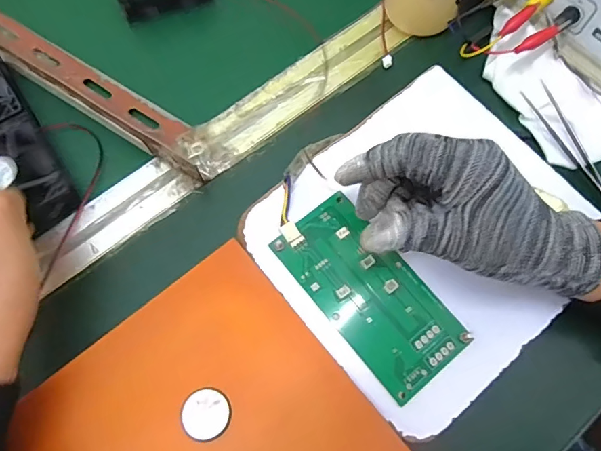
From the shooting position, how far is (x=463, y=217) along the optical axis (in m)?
0.25

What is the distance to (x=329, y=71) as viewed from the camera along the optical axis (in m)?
0.38

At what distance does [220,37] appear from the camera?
436 millimetres

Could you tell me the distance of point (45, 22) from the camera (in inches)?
19.16

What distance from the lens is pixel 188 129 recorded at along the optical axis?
0.36 meters

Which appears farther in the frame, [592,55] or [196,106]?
[196,106]

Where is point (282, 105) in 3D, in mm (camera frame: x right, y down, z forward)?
(-14, -98, 371)

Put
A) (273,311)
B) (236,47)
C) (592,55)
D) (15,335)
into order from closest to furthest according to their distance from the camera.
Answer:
(15,335), (273,311), (592,55), (236,47)

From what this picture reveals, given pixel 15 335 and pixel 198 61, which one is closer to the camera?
pixel 15 335

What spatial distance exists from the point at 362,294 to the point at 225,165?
148 millimetres

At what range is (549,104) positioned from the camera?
1.134 ft

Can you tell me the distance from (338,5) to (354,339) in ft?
1.40

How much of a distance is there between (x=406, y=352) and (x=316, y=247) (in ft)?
0.30

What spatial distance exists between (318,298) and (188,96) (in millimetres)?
252

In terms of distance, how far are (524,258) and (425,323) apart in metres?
0.08

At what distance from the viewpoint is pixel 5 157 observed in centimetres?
34.1

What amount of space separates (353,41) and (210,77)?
0.14 metres

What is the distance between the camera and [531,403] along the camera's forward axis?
31.3 centimetres

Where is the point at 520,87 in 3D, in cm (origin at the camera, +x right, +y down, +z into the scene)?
(17.6, -11.0, 35.5)

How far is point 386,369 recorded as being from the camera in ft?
0.93

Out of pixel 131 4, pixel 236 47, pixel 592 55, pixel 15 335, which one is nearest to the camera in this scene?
pixel 15 335

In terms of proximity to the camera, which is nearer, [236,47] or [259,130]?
[259,130]

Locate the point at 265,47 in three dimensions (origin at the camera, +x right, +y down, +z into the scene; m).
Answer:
(-0.034, -0.175, 0.447)
